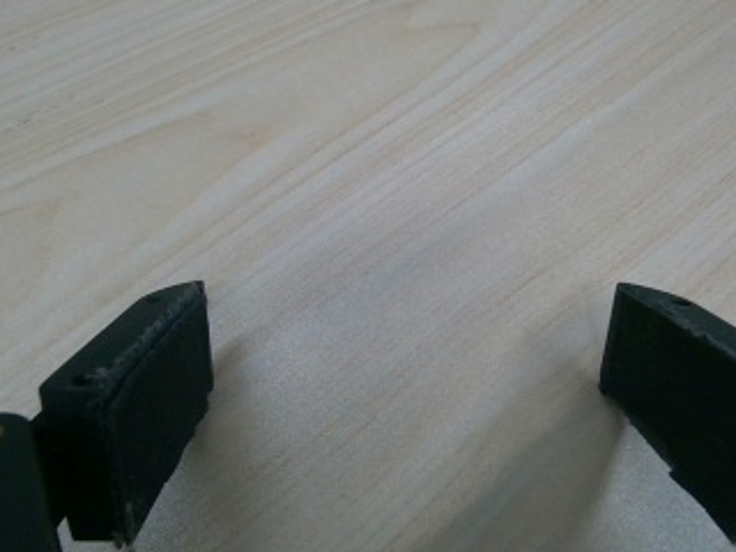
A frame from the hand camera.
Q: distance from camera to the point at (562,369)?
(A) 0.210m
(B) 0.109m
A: (B)
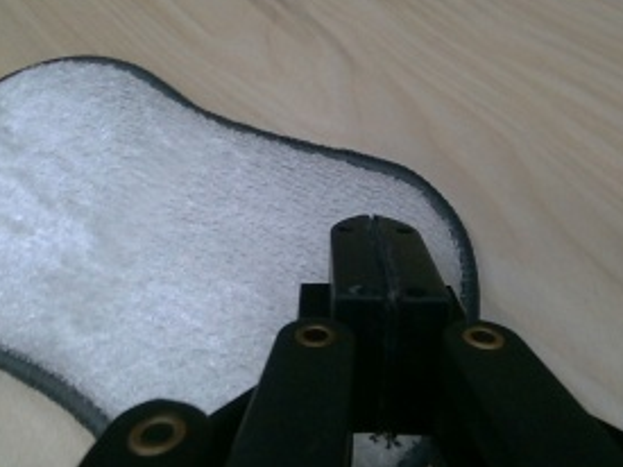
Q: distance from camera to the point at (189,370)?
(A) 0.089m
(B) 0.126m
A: (B)
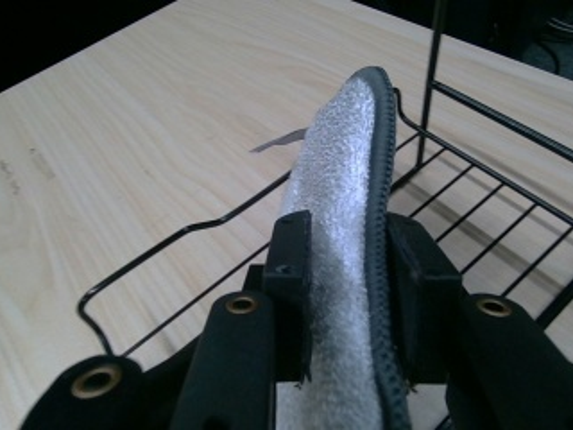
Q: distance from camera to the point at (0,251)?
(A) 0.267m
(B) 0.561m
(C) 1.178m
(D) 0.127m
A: (A)
